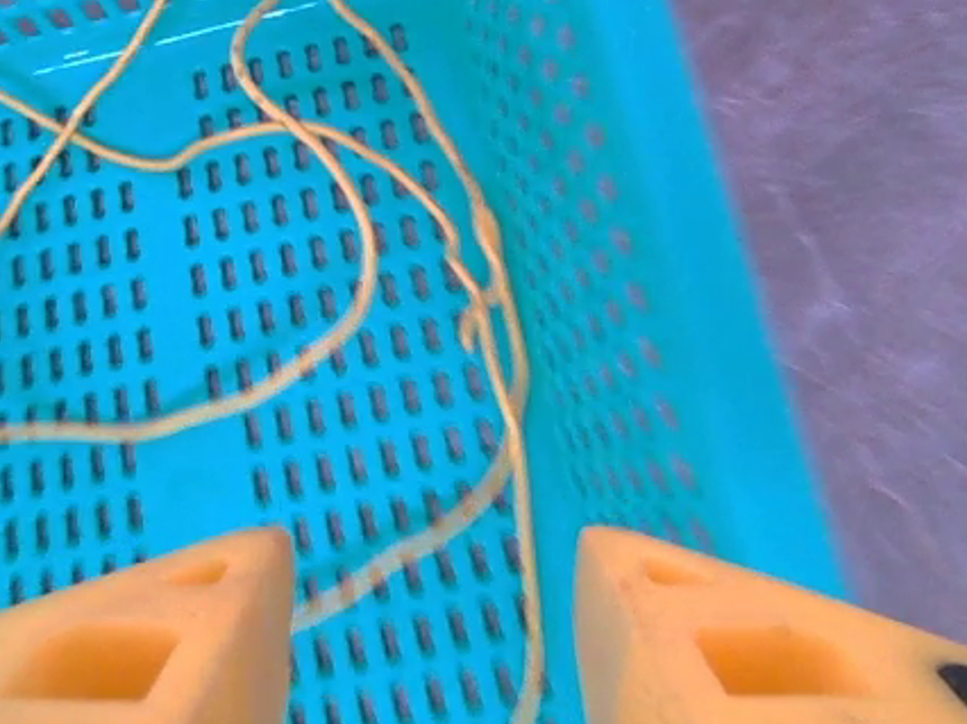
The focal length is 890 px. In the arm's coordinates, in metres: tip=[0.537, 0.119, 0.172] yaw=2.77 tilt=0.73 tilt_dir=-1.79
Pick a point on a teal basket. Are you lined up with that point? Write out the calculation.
Teal basket: at (702, 337)
Going straight down, the gripper lands at: (508, 519)
Gap right in the picture ~ 0.036 m
Gap up in the picture ~ 0.030 m
Picture right, in the arm's axes = (cos(yaw), sin(yaw)) = (cos(2.77), sin(2.77)) = (-0.932, 0.363)
Picture up, in the arm's axes = (-sin(yaw), cos(yaw)) = (-0.363, -0.932)
Move = gap right * picture right + gap up * picture up = 0.036 * (-0.932, 0.363) + 0.030 * (-0.363, -0.932) = (-0.044, -0.015) m
Goal = tip + move = (0.537, 0.119) + (-0.044, -0.015) = (0.493, 0.104) m
Distance to move = sqrt((-0.044)**2 + (-0.015)**2) = 0.046 m
Lined up (within 0.02 m)? 0.046 >= 0.02, so no
